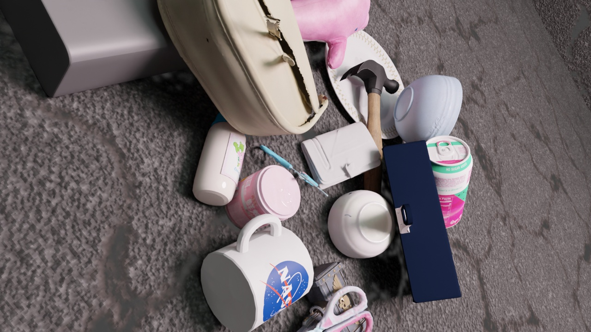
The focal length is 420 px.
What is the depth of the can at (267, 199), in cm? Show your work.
Edge pixels: (225, 205), (300, 191)
Actual size ≈ 9.4 cm
Size in pixels = √((300 − 225)² + (205 − 191)²) = 76 px
Depth = focal length × actual size ÷ size in pixels = 420 × 9.4 ÷ 76 = 51.9 cm
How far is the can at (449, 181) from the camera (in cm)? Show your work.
Edge pixels: (438, 136), (458, 222)
Actual size ≈ 15.8 cm
Size in pixels = √((458 − 438)² + (222 − 136)²) = 88 px
Depth = focal length × actual size ÷ size in pixels = 420 × 15.8 ÷ 88 = 75.4 cm
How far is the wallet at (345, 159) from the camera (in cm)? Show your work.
Edge pixels: (308, 166), (374, 140)
Actual size ≈ 11.0 cm
Size in pixels = √((374 − 308)² + (166 − 140)²) = 71 px
Depth = focal length × actual size ÷ size in pixels = 420 × 11.0 ÷ 71 = 65.1 cm
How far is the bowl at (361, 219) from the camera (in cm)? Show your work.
Edge pixels: (361, 189), (361, 258)
Actual size ≈ 10.4 cm
Size in pixels = 258 − 189 = 69 px
Depth = focal length × actual size ÷ size in pixels = 420 × 10.4 ÷ 69 = 63.3 cm
